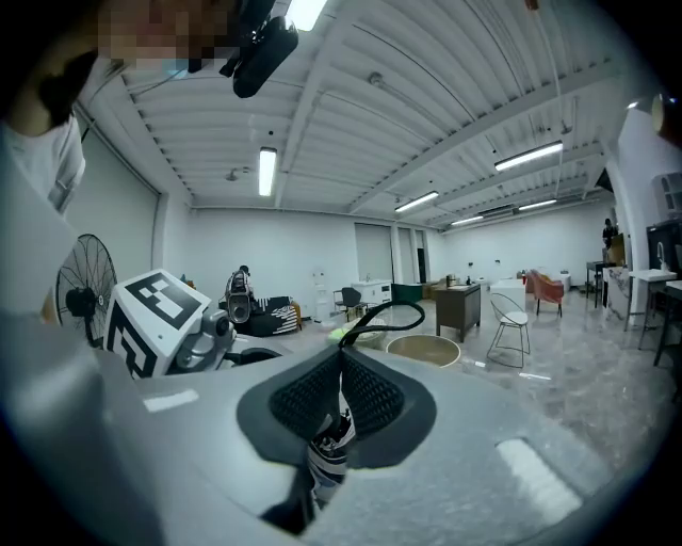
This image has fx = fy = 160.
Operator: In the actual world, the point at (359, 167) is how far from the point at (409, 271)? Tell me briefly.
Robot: Just about 11.9 feet.
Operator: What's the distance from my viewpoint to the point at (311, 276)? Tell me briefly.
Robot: I'd estimate 12.6 feet.
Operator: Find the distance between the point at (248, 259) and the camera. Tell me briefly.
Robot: Estimated at 10.9 feet.
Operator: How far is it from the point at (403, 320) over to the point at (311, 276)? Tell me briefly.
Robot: I'd say 7.5 feet.
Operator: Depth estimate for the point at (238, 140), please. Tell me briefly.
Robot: I'd estimate 5.1 feet.
